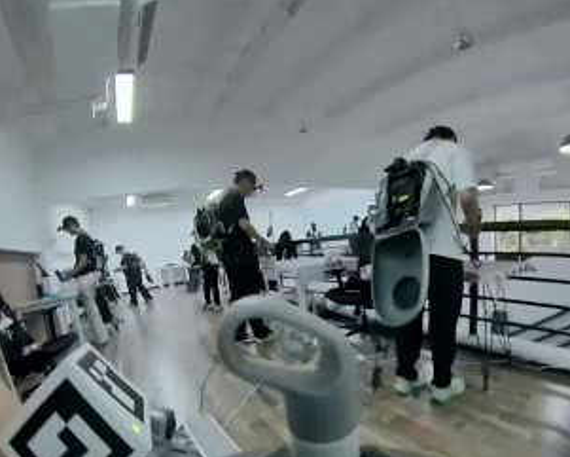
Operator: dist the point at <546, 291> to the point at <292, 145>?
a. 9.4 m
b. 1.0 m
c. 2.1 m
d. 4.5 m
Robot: d
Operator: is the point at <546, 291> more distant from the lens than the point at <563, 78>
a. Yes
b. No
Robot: b
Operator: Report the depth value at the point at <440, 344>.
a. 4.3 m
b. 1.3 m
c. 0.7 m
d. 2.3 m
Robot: b
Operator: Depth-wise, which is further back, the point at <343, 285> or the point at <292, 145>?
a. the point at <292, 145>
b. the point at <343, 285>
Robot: a
